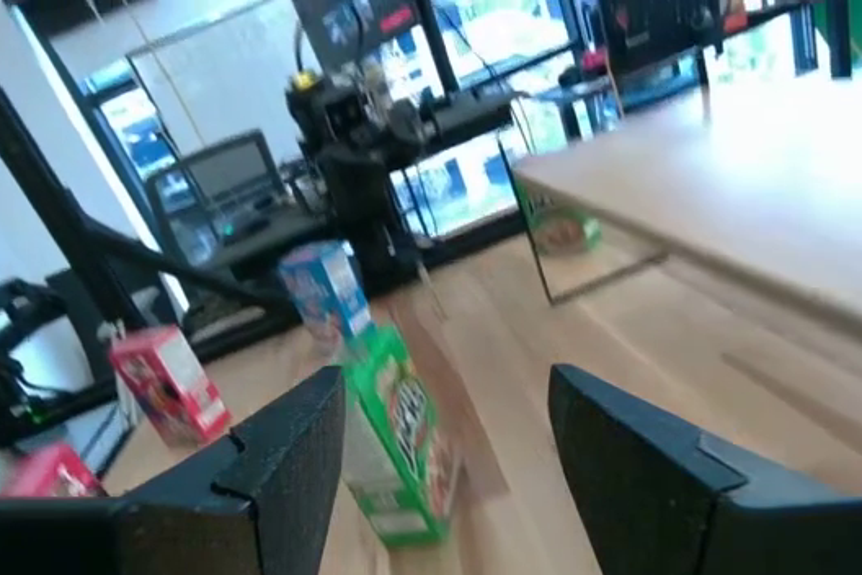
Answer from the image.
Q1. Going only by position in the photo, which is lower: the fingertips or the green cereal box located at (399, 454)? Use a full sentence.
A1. In the photo, the green cereal box located at (399, 454) appears lower than the fingertips.

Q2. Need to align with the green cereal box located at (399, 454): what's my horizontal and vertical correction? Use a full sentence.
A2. To center the green cereal box located at (399, 454) on the tool axis, the gripper moves 0.5 inches left and 5.5 inches down.

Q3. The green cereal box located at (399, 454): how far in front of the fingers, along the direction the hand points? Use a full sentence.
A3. Depth-wise, along the approach, the green cereal box located at (399, 454) lies in front of the fingers by 6.3 inches.

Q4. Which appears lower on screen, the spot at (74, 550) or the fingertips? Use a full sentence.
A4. The spot at (74, 550) is lower in the camera image.

